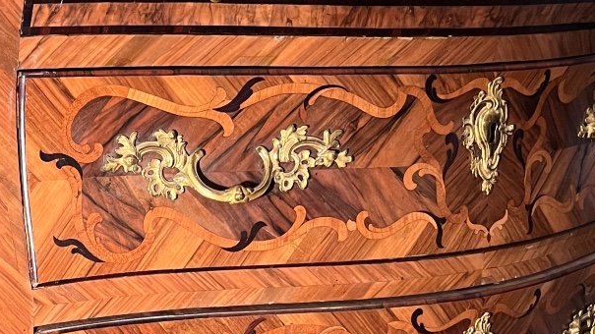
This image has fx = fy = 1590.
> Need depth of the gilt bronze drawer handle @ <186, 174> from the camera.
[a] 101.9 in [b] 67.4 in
[b]
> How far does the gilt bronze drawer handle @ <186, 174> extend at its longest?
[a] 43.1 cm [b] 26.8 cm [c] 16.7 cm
[b]
